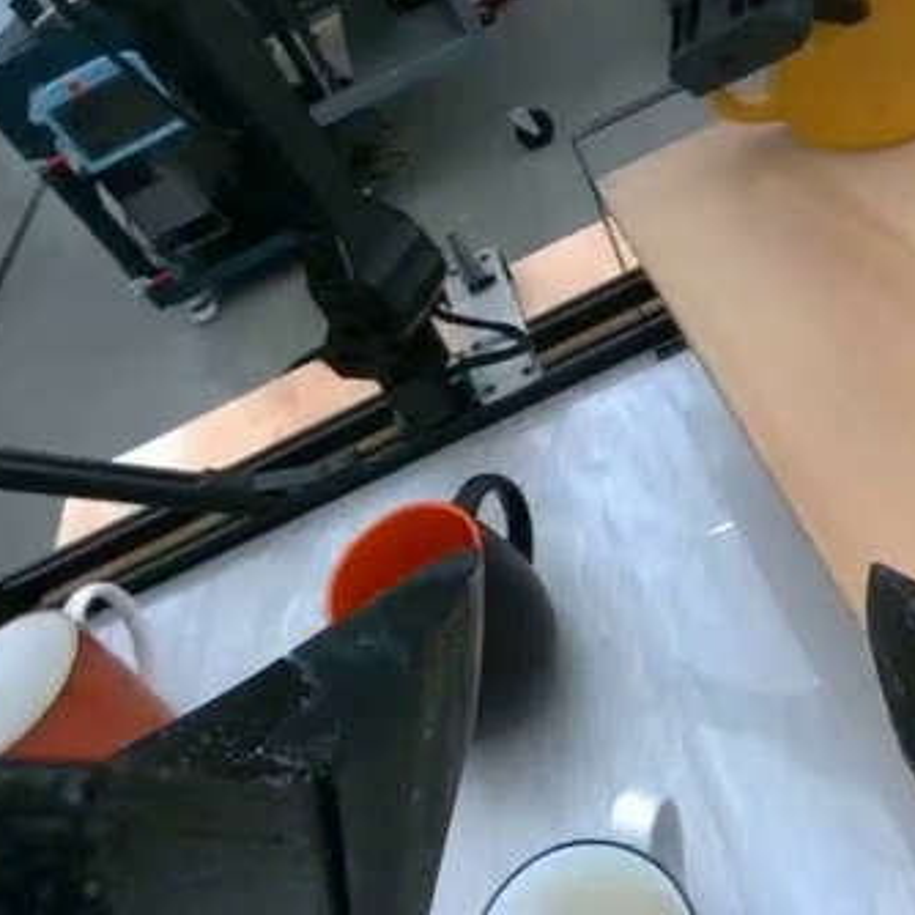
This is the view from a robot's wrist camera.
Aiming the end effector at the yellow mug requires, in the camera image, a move up.
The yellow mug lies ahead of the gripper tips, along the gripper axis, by 36.4 cm.
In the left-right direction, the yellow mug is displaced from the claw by 13.0 cm to the right.
